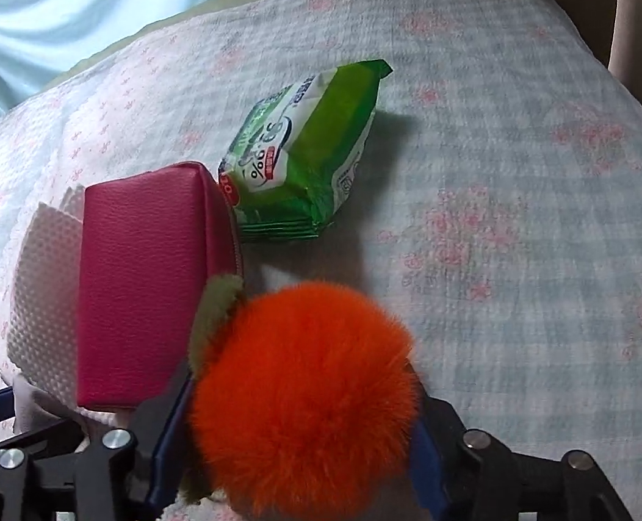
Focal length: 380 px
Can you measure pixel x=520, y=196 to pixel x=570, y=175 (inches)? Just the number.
1.3

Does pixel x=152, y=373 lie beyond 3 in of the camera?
Yes

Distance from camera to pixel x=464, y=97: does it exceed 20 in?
No

